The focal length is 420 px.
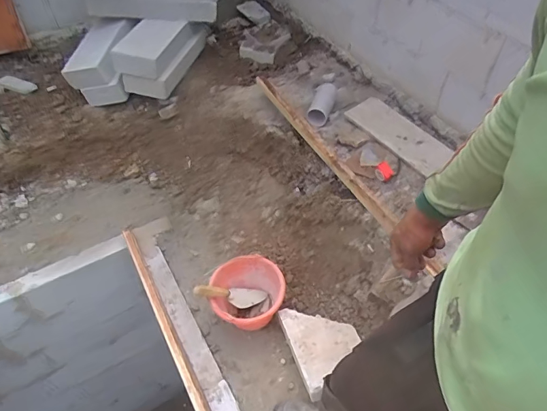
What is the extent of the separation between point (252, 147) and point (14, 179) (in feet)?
3.273

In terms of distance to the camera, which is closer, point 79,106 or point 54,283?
point 54,283

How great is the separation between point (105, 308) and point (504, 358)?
1.716 m

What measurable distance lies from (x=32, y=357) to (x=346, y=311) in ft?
4.258

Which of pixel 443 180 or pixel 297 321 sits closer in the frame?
pixel 443 180

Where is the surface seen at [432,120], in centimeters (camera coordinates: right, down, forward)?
(64.0, -34.1, 169.9)

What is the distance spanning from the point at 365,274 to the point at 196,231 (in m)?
0.695

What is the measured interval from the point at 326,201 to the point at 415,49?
730 mm

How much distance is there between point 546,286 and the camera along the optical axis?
27.2 cm

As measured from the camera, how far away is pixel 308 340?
1252 millimetres

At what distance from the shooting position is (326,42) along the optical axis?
2.183 metres

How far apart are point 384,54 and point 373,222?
2.572 feet

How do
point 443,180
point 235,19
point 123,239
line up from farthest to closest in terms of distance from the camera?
point 235,19 → point 123,239 → point 443,180

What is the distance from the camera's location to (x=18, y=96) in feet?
6.380

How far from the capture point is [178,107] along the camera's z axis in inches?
78.57

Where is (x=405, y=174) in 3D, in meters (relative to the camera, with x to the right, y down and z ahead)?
(0.481, -0.112, 1.532)

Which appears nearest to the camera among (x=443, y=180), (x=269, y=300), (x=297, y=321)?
(x=443, y=180)

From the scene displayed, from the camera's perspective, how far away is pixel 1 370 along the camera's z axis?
1.665m

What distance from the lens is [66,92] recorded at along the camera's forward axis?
1.945 metres

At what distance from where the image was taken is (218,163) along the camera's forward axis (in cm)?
194.1

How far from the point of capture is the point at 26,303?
60.33 inches

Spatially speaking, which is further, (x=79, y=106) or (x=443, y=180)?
(x=79, y=106)

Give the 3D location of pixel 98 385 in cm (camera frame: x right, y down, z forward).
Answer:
(-86.3, 89.0, 208.5)
